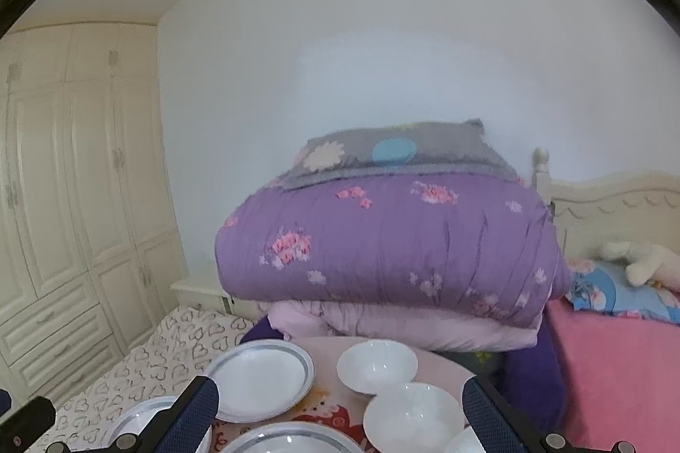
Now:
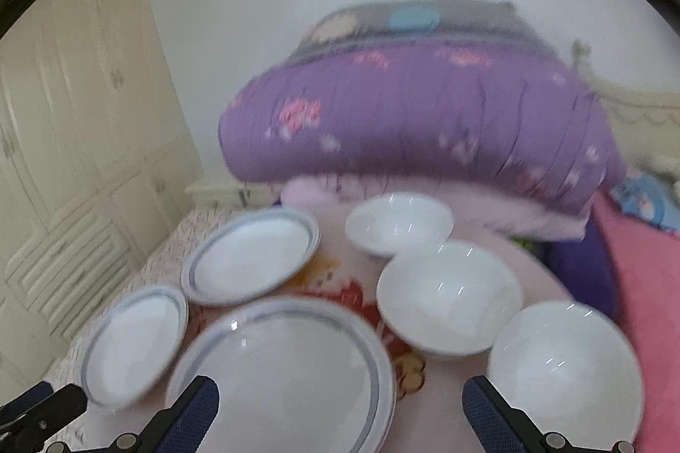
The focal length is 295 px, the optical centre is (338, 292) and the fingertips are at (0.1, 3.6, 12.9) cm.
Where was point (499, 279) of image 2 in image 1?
[449, 408]
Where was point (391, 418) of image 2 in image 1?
out of view
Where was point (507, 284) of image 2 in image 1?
[454, 412]
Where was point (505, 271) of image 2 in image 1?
[453, 403]
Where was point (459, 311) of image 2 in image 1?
[421, 432]
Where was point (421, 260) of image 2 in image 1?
[395, 397]
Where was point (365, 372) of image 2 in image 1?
out of view
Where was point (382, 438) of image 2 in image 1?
out of view
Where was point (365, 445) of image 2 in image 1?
out of view
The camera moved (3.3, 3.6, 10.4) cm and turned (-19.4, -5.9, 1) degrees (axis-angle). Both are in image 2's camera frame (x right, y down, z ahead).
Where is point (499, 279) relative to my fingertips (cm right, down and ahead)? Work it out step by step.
Match in image 1: (449, 408)
Lens distortion: too large to triangulate
Estimated depth ≈ 21.2 cm
Right of the camera ≈ 13.0 cm
Down from the camera ≈ -1.0 cm
From the fingertips = (right, down, depth) − fingertips = (13.0, -1.0, 21.2) − (0.1, 3.6, 12.9) = (12.9, -4.6, 8.3) cm
Would closing now pinch that exact spot? no
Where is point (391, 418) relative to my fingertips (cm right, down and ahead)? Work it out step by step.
Match in image 1: out of view, so can't triangulate
Estimated depth ≈ 19.4 cm
Right of the camera ≈ 3.7 cm
Down from the camera ≈ 9.0 cm
From the fingertips = (right, down, depth) − fingertips = (3.7, 9.0, 19.4) − (0.1, 3.6, 12.9) = (3.6, 5.4, 6.5) cm
Would closing now pinch that exact spot? no
